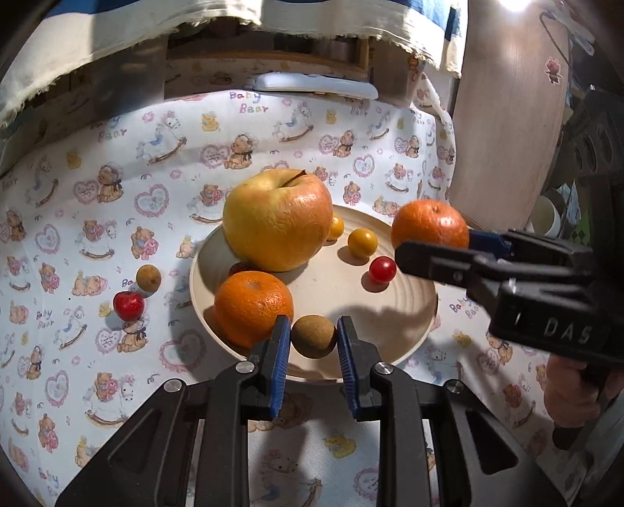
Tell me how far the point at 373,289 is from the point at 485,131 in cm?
34.6

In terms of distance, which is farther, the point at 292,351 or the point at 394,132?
the point at 394,132

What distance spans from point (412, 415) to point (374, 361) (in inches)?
1.21

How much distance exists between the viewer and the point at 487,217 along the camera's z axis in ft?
1.085

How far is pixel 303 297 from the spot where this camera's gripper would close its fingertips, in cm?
5.3

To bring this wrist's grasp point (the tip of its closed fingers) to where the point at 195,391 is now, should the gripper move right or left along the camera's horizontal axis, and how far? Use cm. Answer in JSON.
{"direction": "left", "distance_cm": 4.0}

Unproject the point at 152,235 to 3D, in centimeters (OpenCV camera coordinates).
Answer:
(-15.8, -2.5, 20.1)

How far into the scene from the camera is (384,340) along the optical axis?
156 millimetres

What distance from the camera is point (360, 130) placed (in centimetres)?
26.5

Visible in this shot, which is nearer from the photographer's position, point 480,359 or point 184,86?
point 480,359

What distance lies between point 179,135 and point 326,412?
0.772ft

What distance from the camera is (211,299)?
0.527 feet

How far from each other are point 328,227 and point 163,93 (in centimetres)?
21.1

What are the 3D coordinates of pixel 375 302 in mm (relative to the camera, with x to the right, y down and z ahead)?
(52, 34, 186)

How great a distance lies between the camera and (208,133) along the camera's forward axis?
0.582 ft

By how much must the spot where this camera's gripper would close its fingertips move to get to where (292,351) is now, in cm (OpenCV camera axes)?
(-1.1, 2.3, 1.5)

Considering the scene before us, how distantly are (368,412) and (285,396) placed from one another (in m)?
0.078

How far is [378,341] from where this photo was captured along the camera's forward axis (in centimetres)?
15.6

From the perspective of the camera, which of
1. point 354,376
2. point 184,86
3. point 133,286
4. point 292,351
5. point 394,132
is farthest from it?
point 394,132

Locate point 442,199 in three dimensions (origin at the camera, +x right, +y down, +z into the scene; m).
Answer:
(0.243, -0.112, 0.387)

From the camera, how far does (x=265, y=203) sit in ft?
0.496

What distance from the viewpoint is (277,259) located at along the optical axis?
170mm

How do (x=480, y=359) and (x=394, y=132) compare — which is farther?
(x=394, y=132)

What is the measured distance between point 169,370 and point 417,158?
1.325ft

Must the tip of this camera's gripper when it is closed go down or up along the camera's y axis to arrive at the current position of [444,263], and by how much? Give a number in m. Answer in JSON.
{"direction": "up", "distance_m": 0.033}

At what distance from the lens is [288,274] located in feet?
0.650

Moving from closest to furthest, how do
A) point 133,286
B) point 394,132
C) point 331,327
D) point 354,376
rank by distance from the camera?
point 354,376, point 331,327, point 133,286, point 394,132
